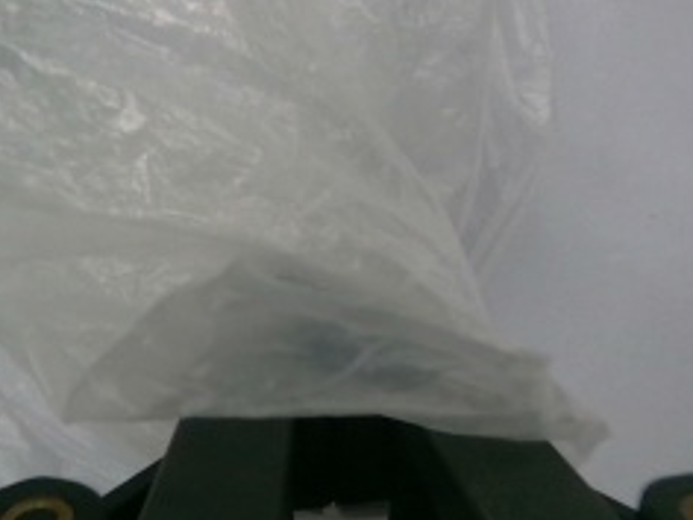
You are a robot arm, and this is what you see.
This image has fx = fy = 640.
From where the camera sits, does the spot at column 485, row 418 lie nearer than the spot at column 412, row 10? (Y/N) Y
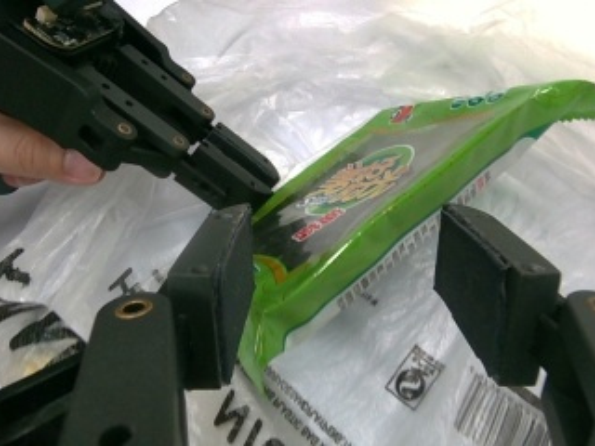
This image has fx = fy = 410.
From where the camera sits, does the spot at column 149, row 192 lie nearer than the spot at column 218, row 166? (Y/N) N
